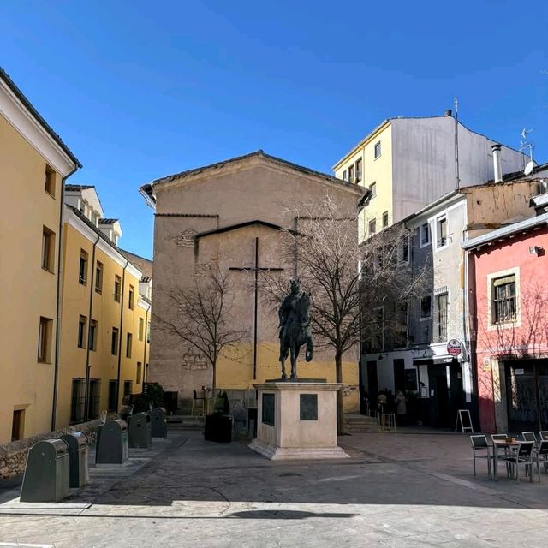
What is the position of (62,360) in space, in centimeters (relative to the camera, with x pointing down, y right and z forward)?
(298, -725, 2050)

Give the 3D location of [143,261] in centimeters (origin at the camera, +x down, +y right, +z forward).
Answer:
(-96, -1005, 4594)

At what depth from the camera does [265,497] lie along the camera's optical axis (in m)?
9.11

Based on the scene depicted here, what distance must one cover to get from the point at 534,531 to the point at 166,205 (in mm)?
22768

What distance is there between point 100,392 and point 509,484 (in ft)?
63.4

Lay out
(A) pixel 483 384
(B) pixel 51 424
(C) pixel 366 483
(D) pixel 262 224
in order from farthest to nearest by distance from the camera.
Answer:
(D) pixel 262 224 → (A) pixel 483 384 → (B) pixel 51 424 → (C) pixel 366 483

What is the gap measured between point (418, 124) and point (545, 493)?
28529 millimetres

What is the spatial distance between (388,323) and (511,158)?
1688cm

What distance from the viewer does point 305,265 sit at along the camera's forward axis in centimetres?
2295

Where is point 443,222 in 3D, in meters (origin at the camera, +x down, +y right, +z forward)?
(-2.15, 7.07, 24.83)

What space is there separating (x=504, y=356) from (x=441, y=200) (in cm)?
690

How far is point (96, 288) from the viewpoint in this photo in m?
25.2

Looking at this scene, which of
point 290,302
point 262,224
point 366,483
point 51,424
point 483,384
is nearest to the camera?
point 366,483

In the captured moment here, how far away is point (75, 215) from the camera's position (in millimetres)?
21031

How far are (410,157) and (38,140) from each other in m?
23.3

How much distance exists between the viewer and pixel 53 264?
59.6 feet

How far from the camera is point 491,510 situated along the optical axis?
8.21m

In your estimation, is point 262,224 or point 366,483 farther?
point 262,224

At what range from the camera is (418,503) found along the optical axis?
339 inches

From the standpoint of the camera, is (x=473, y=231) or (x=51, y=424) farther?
(x=473, y=231)

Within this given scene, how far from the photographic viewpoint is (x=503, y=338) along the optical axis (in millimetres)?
20531

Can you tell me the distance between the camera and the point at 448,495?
9.29m

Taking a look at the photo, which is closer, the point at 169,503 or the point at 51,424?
the point at 169,503
